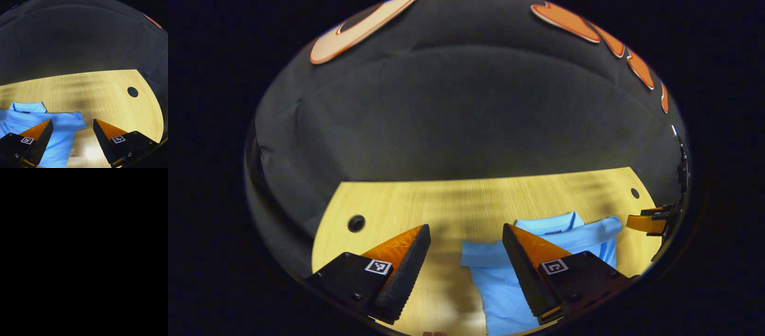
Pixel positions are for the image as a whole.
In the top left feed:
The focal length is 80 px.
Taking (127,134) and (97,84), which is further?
(97,84)

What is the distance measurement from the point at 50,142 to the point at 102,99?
223 mm

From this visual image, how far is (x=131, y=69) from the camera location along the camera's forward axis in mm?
367

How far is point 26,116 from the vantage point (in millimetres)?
194

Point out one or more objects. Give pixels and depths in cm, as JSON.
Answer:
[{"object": "wooden table", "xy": [100, 95], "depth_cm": 26.8}, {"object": "shirt", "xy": [44, 117], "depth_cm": 19.7}]

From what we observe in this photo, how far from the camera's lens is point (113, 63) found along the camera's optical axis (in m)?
0.307

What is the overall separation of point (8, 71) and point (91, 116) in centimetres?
36.7

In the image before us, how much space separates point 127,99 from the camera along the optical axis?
10.18 inches

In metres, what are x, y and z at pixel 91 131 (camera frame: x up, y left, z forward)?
(-0.148, -0.026, 0.181)

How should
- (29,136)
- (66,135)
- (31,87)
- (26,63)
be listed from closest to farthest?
1. (29,136)
2. (66,135)
3. (26,63)
4. (31,87)

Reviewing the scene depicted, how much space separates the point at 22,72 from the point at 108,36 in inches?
13.16

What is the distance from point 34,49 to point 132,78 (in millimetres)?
421

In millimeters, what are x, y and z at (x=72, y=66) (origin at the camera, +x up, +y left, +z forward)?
(75, 42, 281)

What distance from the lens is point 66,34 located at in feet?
0.512

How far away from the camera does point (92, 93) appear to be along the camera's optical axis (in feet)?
0.897

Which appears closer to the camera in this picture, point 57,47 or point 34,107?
point 57,47

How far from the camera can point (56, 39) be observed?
16.2cm

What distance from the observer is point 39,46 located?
0.166m
